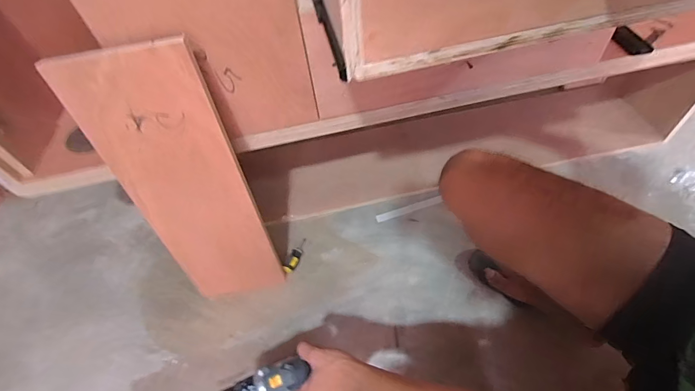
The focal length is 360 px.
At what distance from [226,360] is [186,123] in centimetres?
51.8

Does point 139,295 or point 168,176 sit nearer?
point 168,176

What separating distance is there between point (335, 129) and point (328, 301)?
0.40 metres

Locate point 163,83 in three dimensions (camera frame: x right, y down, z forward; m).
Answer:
(-0.270, -0.164, 0.525)

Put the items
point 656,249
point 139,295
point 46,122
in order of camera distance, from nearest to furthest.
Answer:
point 656,249 → point 46,122 → point 139,295

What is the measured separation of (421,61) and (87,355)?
91.1 centimetres

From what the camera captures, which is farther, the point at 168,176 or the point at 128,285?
the point at 128,285

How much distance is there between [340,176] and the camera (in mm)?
1009

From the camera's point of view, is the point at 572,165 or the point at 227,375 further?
the point at 572,165

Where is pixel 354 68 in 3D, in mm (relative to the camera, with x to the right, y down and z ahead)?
(7, -134, 378)

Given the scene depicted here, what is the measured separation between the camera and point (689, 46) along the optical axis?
74.9 cm

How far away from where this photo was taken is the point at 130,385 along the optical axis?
2.478 ft

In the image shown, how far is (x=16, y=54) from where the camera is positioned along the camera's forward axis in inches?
27.16

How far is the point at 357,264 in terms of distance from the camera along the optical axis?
2.917 feet

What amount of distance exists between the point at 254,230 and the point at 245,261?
0.11m

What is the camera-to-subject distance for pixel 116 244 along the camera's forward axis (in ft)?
3.24

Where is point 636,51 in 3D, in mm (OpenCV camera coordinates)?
(582, -290, 720)

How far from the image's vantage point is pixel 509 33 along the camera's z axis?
1.248 feet

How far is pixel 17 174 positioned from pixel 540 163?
122.1 centimetres

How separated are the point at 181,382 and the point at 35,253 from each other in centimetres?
61.0

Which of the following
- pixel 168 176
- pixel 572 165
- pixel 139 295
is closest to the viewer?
pixel 168 176

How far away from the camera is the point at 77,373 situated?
2.513 ft

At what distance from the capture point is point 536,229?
0.45 metres
